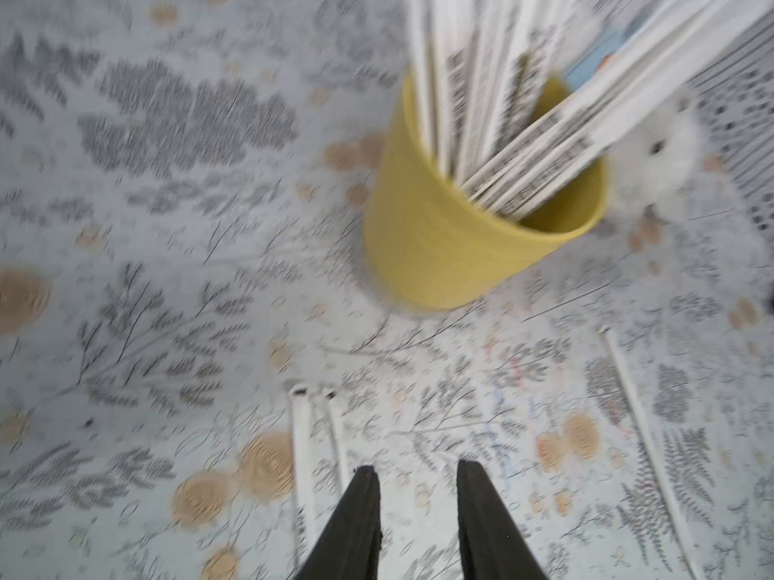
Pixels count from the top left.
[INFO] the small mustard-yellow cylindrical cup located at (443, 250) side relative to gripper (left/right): Right.
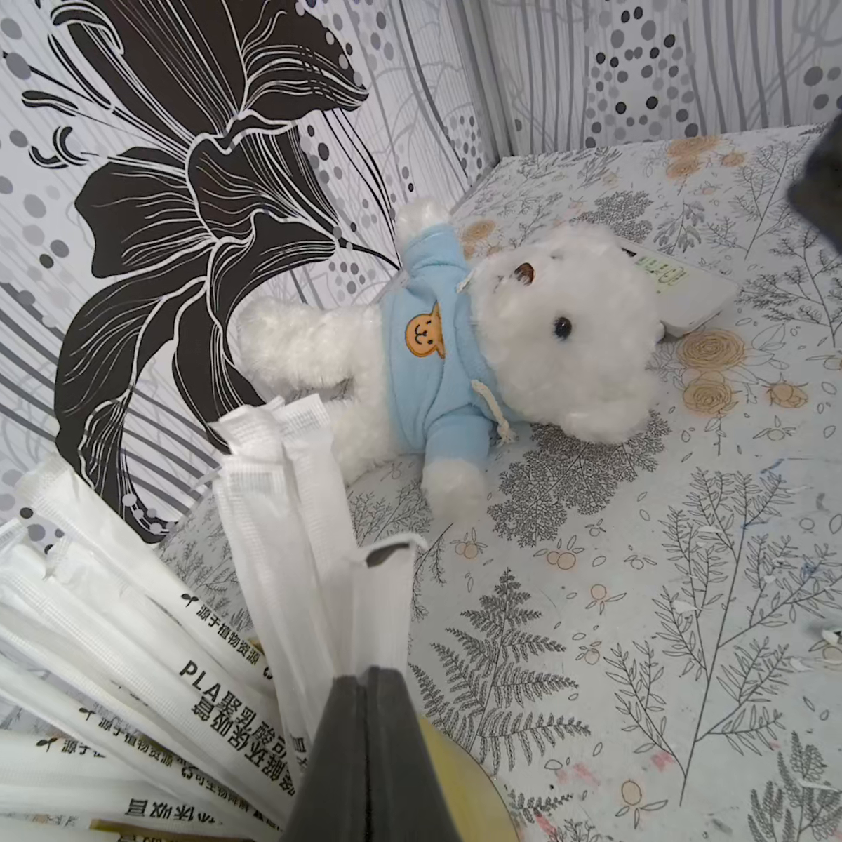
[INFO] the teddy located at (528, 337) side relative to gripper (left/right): Right.
